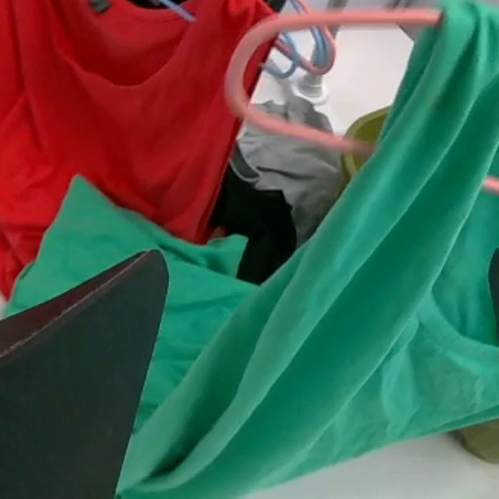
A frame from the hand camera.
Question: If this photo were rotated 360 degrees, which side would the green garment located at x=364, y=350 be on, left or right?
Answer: right

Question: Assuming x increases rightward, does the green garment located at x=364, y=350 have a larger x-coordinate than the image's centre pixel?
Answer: yes

